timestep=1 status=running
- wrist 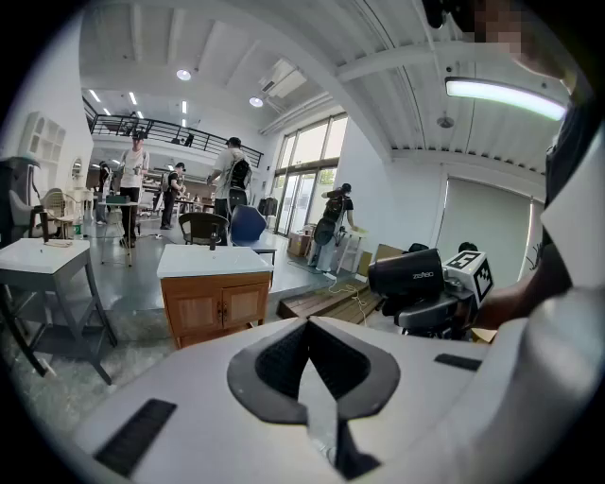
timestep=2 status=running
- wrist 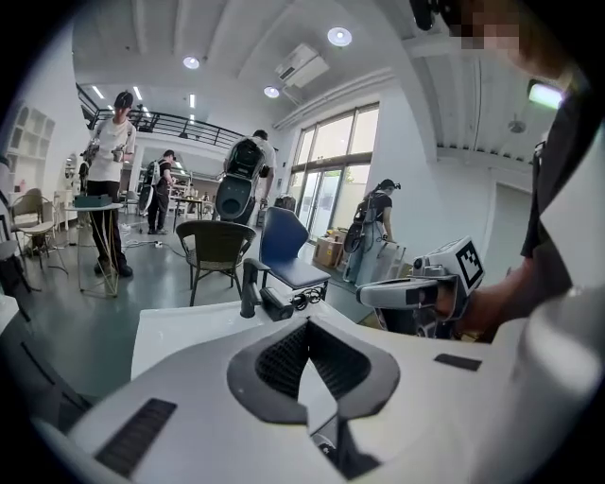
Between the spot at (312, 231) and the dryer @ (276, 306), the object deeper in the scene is the spot at (312, 231).
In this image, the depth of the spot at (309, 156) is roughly 4.6 m.
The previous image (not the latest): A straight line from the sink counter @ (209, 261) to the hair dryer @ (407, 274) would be 0.9 m long.
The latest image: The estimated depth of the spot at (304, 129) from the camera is 4.9 m.
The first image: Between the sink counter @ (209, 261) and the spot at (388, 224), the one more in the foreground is the sink counter @ (209, 261).
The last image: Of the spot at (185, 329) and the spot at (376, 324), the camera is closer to the spot at (185, 329).
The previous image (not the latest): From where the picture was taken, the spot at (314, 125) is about 4.4 m away.
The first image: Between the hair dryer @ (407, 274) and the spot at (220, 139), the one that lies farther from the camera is the spot at (220, 139).
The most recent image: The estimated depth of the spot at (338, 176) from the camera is 3.7 m.
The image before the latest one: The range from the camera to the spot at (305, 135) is 4.7 m.
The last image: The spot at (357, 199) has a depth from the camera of 3.3 m.
